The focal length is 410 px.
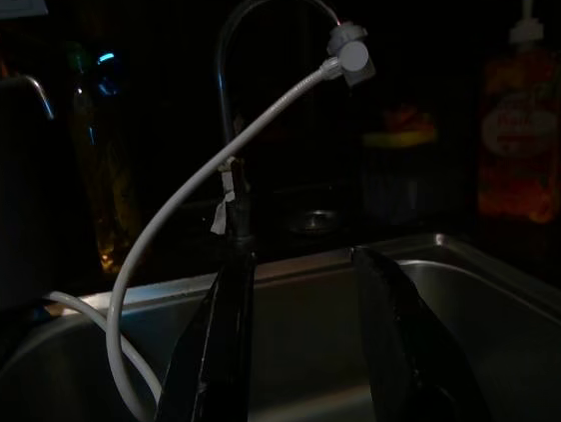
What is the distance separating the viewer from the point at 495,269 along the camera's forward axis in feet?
1.508

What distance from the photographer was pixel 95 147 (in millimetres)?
461

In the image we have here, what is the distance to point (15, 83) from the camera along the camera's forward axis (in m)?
0.347

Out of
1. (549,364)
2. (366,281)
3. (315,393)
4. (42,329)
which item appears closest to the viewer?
(366,281)

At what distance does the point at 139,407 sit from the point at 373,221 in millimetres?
390

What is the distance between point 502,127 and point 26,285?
585 mm

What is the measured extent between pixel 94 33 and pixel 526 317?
1.936ft

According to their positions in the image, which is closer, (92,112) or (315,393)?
(92,112)

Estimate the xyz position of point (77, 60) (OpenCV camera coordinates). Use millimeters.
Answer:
(-236, -175, 462)

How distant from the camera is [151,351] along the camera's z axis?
1.572 ft

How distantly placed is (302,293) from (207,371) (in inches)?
17.83

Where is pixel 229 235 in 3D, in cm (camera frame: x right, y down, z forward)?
(-6.9, 3.3, 54.9)

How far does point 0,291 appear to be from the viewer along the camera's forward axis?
0.422 m

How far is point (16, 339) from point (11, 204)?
143 mm

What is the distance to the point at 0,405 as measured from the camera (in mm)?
363

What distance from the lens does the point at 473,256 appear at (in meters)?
0.495

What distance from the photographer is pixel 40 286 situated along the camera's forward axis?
0.452 meters

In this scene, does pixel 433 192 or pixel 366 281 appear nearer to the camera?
pixel 366 281

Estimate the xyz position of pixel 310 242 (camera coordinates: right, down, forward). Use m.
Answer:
(0.041, 0.042, 0.550)

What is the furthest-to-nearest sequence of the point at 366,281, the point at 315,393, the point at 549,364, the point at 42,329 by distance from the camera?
the point at 315,393
the point at 42,329
the point at 549,364
the point at 366,281

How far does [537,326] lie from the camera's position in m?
0.394

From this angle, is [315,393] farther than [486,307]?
Yes

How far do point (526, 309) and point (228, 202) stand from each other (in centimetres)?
34.3
